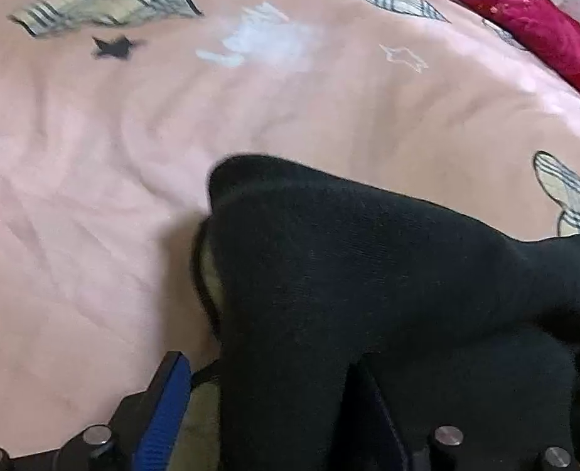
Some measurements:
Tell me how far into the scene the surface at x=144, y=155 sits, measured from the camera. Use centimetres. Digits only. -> 20
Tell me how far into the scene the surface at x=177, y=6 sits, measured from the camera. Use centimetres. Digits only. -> 32
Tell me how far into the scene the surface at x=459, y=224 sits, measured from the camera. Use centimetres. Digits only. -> 15
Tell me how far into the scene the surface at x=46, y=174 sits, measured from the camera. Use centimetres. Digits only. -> 18
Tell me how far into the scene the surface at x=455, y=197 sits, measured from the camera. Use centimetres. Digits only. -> 27
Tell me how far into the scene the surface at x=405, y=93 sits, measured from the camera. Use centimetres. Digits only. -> 33
